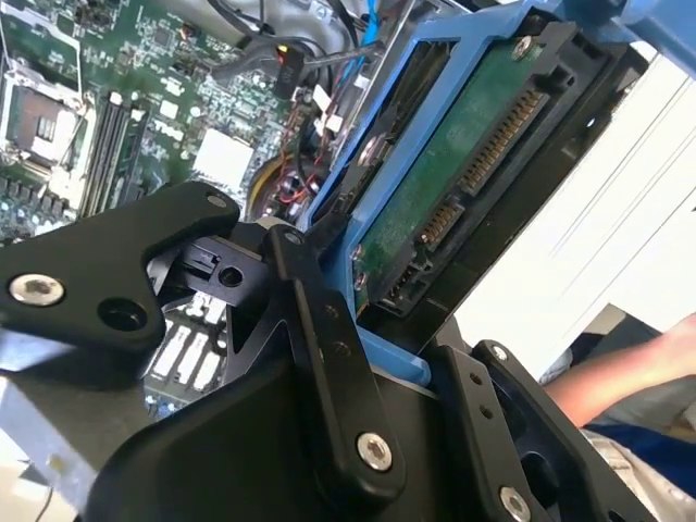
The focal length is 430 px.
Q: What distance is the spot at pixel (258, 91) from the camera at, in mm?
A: 399 millimeters
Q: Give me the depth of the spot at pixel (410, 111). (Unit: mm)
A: 142 millimeters
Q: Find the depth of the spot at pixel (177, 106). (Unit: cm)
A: 40.2 centimeters
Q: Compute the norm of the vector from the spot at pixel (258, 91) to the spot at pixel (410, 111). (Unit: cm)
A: 29.6 centimeters
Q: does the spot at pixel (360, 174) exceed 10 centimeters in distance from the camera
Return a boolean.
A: true
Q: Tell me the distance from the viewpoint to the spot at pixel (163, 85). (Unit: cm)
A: 39.4 centimeters
